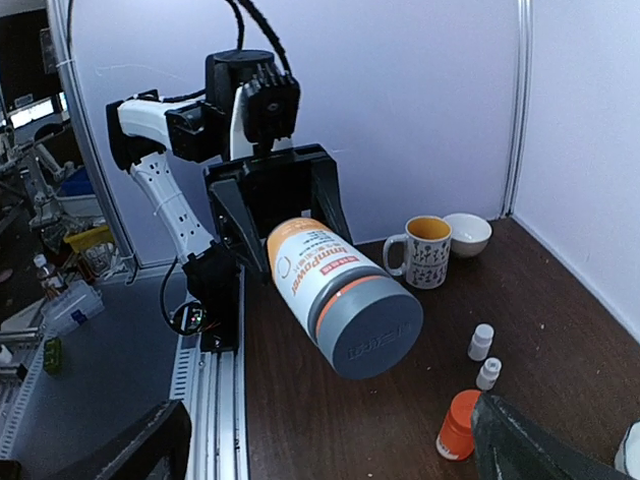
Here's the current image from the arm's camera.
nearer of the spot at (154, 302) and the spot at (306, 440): The spot at (306, 440)
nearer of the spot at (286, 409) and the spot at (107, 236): The spot at (286, 409)
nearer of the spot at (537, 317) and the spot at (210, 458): The spot at (210, 458)
